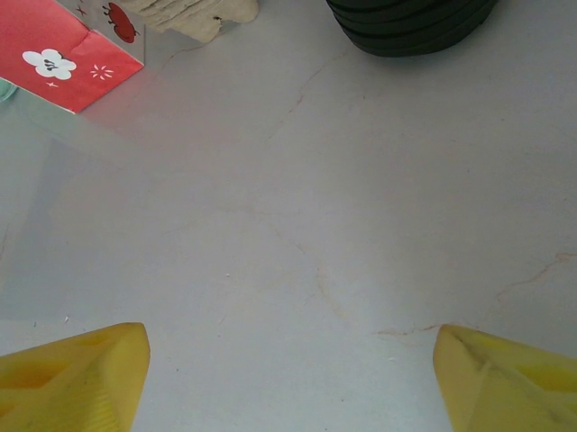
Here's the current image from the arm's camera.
Tell me which of the worktop seen at x=288, y=226 and the spot at pixel x=51, y=226 sits nearer to the lens. Reply in plain English.
Answer: The worktop seen at x=288, y=226, by the look of it.
Q: distance between the spot at pixel x=337, y=391 and the worktop seen at x=288, y=226? Report lengths in meters. Reply in plain English.
Answer: I'd say 0.091 meters.
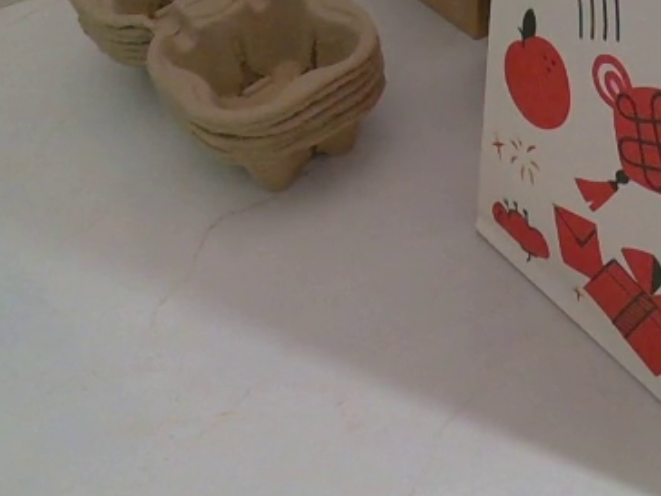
Tell me which of the spot at pixel x=189, y=24 and the spot at pixel x=603, y=111 sits nearer to the lens. Reply in plain English.
Answer: The spot at pixel x=603, y=111, by the look of it.
Q: distance between the spot at pixel x=207, y=260 and the stacked cardboard trays seen at x=244, y=59? Report lengths in meters. Reply in plain English.
Answer: I'd say 0.116 meters.
